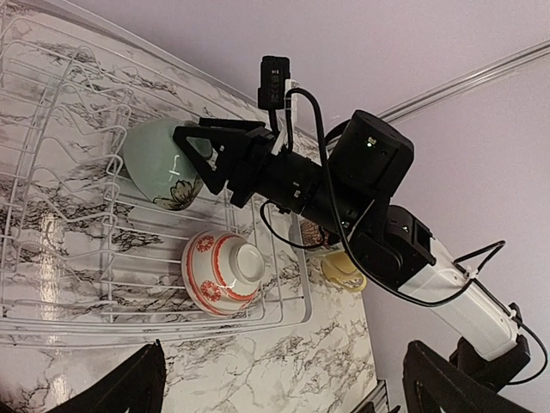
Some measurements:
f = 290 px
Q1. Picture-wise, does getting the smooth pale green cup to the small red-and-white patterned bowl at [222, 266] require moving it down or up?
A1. down

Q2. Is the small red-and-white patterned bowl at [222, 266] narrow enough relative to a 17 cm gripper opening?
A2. yes

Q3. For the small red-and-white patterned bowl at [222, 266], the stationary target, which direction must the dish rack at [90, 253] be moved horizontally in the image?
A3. right

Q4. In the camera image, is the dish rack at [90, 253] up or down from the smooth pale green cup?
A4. down

